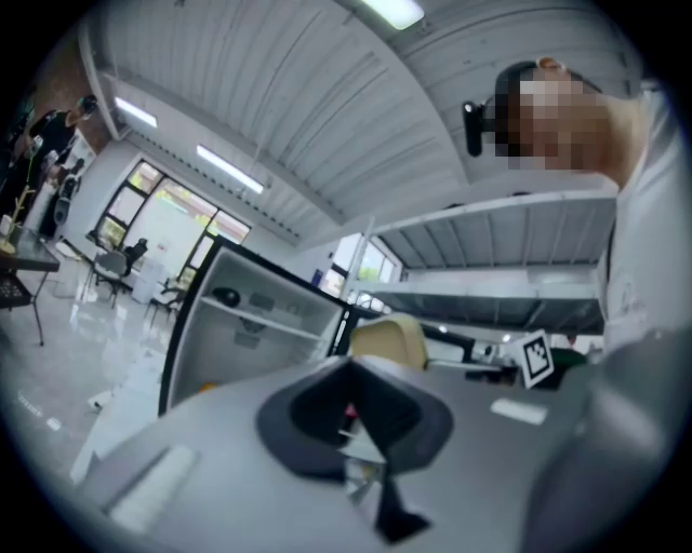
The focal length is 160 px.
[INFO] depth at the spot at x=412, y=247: 4 ft.
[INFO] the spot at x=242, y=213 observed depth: 11 ft.
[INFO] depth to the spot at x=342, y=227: 9 ft.
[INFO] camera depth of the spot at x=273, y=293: 2 ft.
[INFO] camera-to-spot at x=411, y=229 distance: 3 ft.
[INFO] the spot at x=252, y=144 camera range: 6 ft.
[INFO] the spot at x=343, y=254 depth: 15 ft.
